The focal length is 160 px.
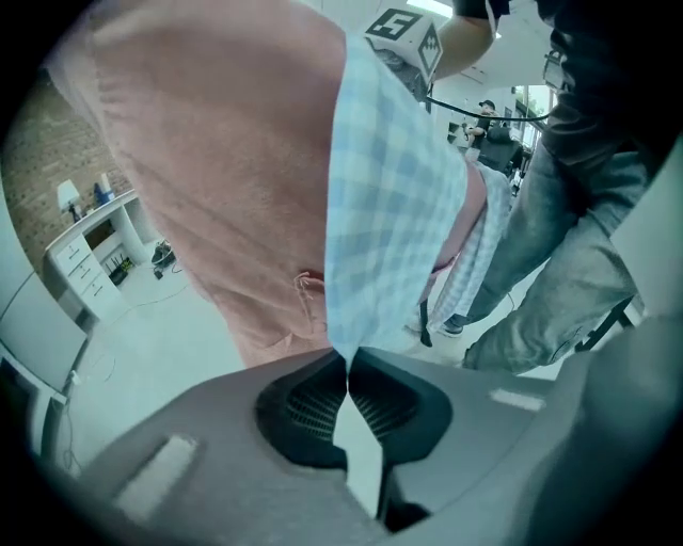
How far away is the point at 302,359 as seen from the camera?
0.081 m

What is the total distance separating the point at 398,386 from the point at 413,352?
641 mm

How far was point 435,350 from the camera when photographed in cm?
58.4

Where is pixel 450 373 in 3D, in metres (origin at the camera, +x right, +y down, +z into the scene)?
(0.048, 0.049, 0.058)

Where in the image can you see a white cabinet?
[96, 256]

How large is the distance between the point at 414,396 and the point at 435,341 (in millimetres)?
721

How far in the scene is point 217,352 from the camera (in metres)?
0.557

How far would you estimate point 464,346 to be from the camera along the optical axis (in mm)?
582

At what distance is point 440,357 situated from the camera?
0.552 m

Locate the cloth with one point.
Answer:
[390, 203]

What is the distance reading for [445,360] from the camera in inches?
21.26

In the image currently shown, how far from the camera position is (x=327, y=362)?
8.4cm

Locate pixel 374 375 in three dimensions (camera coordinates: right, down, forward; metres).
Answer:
(0.016, 0.061, 0.080)

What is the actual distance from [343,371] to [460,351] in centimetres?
74.3

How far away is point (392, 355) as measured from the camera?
0.288 feet
